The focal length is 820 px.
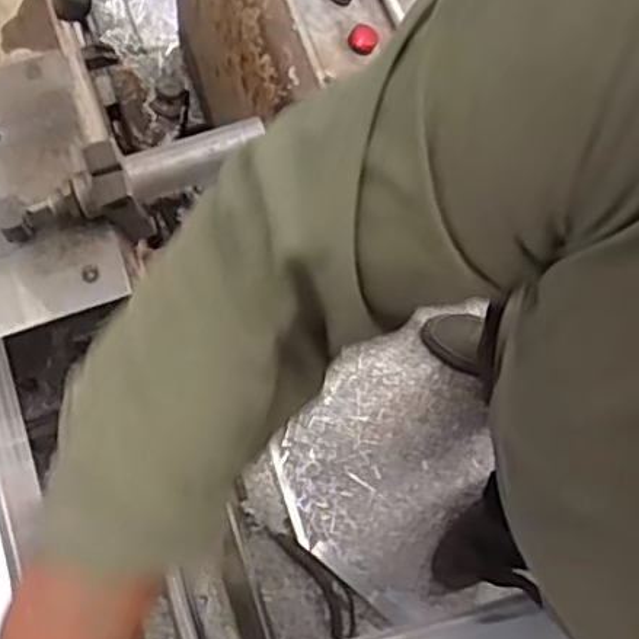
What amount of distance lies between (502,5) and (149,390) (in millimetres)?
216

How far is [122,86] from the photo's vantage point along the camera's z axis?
3.888 ft

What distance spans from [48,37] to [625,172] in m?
0.623

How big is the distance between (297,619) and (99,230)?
77.2 centimetres

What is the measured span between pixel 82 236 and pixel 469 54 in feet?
1.492

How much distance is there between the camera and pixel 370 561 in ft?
4.647

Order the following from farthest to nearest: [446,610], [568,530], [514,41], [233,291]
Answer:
[446,610], [568,530], [233,291], [514,41]

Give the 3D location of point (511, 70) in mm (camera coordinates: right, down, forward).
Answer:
(55, -72, 234)

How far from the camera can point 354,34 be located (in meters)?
0.813

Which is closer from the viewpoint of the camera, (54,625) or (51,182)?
(54,625)

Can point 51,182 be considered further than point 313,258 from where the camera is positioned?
Yes

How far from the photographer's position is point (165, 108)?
1.170 m

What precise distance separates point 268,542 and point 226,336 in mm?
906

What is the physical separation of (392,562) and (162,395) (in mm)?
1135

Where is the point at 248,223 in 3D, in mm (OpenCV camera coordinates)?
(-29, -40, 337)

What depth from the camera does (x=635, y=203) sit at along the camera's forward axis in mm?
220

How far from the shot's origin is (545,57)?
22.3cm

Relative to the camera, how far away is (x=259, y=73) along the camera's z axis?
78.3cm

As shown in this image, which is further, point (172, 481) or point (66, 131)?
point (66, 131)

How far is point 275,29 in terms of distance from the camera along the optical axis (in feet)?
2.589

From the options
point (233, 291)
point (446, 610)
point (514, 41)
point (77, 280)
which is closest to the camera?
point (514, 41)

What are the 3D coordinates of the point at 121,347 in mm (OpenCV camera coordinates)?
(-90, 12, 370)

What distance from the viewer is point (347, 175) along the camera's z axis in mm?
304
